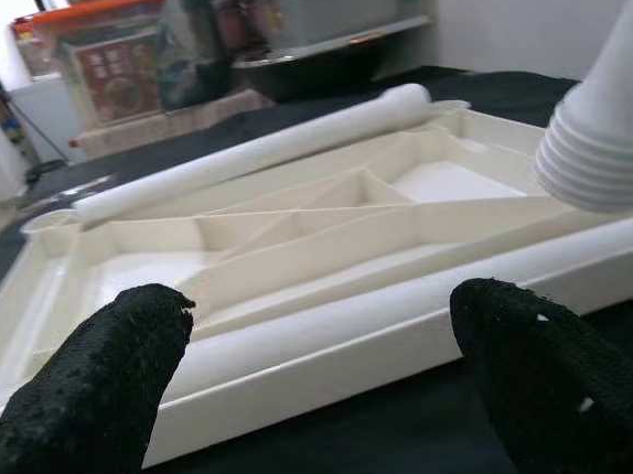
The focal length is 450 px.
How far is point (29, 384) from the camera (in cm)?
6.3
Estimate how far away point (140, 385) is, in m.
0.08
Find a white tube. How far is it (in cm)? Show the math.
Position in the image: (401, 108)
Endpoints: (75, 207), (429, 99)
Size in pixels = sqrt((429 - 75)**2 + (207 - 99)**2) = 370 px
Physical size ~ 36.1 cm
Distance from the camera = focal length * physical size / size in pixels = 450 * 36.1 / 370 = 43.9 cm
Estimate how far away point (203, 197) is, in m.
0.42
